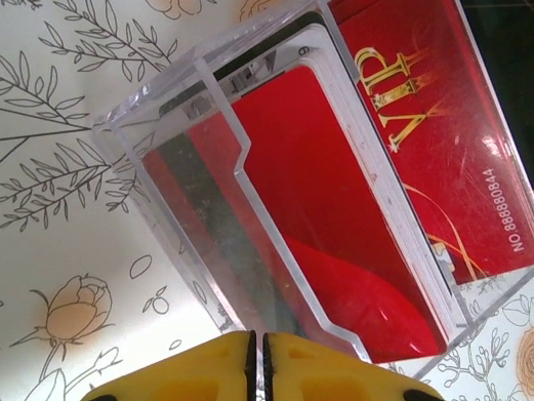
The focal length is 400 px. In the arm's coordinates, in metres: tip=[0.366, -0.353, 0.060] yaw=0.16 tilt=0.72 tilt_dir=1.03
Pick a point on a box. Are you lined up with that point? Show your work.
Box: pixel (141, 137)
Going straight down, the gripper lands at: (197, 318)
Error right in the image: about -0.019 m
Error up in the image: about 0.058 m
Image right, in the arm's axes = (cos(yaw), sin(yaw)) = (cos(0.16), sin(0.16)) = (0.987, 0.159)
Image up, in the arm's axes = (-sin(yaw), cos(yaw)) = (-0.159, 0.987)
Move = error right * image right + error up * image up = -0.019 * (0.987, 0.159) + 0.058 * (-0.159, 0.987) = (-0.028, 0.054) m
Goal = tip + move = (0.366, -0.353) + (-0.028, 0.054) = (0.338, -0.299) m
Distance to move = sqrt((-0.028)^2 + 0.054^2) = 0.061 m
Lined up (within 0.02 m)? 0.061 >= 0.02, so no
